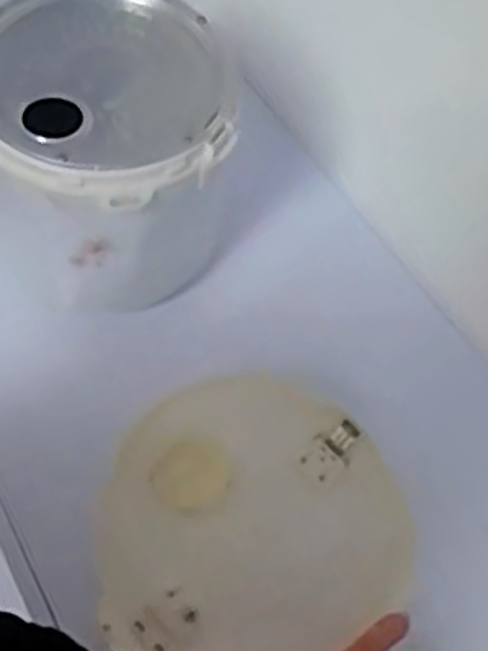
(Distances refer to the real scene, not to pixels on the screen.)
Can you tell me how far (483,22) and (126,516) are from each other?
1.114 meters

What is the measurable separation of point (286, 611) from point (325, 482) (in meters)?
0.091

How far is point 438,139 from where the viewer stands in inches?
62.00

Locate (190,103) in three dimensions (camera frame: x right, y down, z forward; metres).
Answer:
(-0.036, -0.150, 0.606)

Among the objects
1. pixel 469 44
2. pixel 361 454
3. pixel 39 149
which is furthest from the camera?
pixel 469 44

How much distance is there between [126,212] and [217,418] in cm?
16.0

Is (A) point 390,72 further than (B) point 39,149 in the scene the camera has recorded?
Yes

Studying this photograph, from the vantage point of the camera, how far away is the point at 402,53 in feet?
4.875

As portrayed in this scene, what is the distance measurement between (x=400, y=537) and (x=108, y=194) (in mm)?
305

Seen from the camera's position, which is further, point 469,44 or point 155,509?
point 469,44

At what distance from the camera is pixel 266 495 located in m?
0.650

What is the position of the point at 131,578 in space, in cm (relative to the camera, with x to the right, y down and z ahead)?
(-7.4, 16.2, 60.8)

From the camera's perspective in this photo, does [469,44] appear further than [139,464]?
Yes

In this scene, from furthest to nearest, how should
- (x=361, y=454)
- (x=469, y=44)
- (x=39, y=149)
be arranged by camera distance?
(x=469, y=44)
(x=361, y=454)
(x=39, y=149)

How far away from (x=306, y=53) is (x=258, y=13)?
0.353ft

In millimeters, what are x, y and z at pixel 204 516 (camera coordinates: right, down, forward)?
(-28, 128, 637)

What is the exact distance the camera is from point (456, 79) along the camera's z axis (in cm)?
151.4

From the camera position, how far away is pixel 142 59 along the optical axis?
649 mm

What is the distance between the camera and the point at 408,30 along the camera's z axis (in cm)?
145.1

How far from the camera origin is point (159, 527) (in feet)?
2.060

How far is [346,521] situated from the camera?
654mm

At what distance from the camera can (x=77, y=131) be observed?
606 mm

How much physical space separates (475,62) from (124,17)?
973mm
